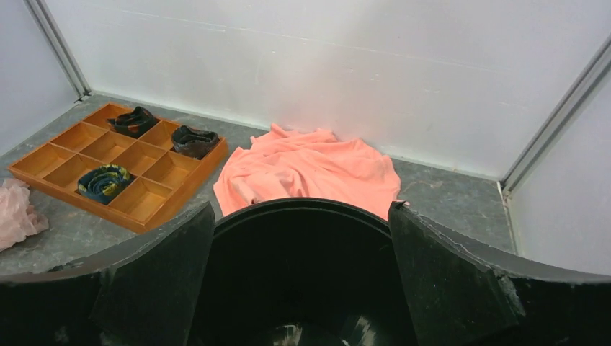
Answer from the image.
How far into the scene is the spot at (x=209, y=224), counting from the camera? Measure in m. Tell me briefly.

Measured from the camera, the spot at (x=209, y=224) is 0.140 m away.

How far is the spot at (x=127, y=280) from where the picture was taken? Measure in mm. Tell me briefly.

The spot at (x=127, y=280) is at a depth of 76 mm.

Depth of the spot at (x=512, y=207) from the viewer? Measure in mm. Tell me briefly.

From where the picture was taken, the spot at (x=512, y=207) is about 659 mm away.

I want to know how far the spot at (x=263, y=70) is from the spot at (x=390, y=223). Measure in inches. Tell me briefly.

A string stretched from the spot at (x=263, y=70) to the spot at (x=390, y=223) would measure 25.3 in.

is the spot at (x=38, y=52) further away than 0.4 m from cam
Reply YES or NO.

YES

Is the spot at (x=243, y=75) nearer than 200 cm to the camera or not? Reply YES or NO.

YES

